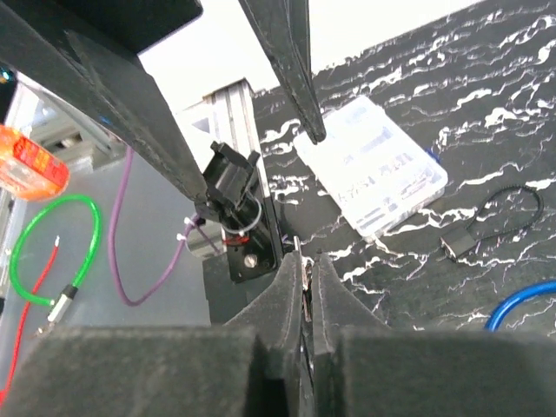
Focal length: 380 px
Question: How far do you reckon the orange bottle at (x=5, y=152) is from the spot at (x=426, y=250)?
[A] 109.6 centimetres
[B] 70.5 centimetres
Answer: [B] 70.5 centimetres

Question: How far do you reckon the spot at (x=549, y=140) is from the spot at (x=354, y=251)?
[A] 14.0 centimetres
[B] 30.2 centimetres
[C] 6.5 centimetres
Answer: [B] 30.2 centimetres

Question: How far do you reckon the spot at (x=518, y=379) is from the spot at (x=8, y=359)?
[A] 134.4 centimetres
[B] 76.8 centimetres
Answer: [B] 76.8 centimetres

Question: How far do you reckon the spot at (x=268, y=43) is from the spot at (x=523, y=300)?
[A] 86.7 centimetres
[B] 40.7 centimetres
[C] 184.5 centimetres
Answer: [B] 40.7 centimetres

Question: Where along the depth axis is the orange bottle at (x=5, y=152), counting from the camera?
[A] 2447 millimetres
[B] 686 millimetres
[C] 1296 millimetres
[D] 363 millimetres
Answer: [B] 686 millimetres

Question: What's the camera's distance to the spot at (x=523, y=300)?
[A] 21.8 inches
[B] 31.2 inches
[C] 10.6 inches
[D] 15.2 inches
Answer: [D] 15.2 inches

